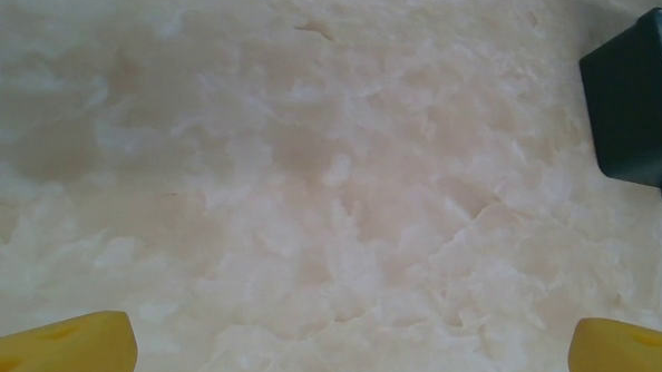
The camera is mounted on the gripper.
1. How far left or right should I steer the arm to line up with the tin at (646,107)? Reply in plain English.
23.4 cm right, approximately.
2. Compute the distance along the gripper's forward axis from the finger tips to the tin at (646,107). Reply in plain English.
Roughly 26.7 cm.
